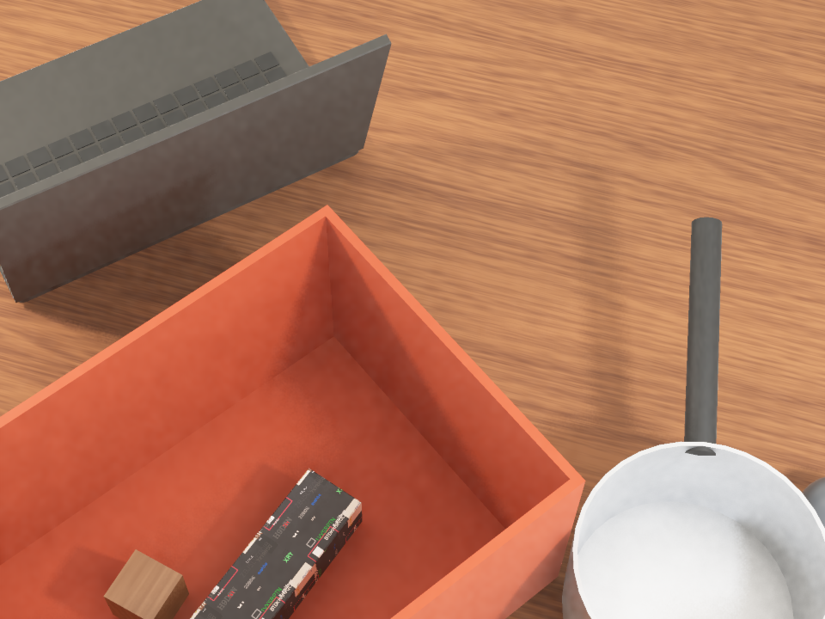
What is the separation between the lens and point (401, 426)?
1096 millimetres

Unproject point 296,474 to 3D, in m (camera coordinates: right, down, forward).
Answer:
(-0.085, 0.122, 1.075)

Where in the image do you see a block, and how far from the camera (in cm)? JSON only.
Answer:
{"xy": [146, 590], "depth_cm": 99.0}

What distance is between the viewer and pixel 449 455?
1.065 m

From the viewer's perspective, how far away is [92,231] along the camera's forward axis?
42.61 inches

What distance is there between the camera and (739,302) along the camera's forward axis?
1.158 m

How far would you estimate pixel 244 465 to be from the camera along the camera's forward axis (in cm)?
107.8

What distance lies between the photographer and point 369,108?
114.0 cm

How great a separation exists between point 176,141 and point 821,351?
518mm

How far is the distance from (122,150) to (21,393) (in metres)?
0.233

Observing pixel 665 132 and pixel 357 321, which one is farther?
pixel 665 132

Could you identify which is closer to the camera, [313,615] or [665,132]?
[313,615]

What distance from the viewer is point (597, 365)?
1.127 meters

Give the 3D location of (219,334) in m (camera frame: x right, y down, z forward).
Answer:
(-0.133, 0.017, 1.010)

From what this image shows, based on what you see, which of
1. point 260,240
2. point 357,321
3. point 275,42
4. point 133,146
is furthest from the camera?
point 275,42

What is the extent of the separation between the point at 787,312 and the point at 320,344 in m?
0.368

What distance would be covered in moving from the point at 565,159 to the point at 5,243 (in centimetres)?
46.7

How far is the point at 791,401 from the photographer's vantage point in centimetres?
111.4
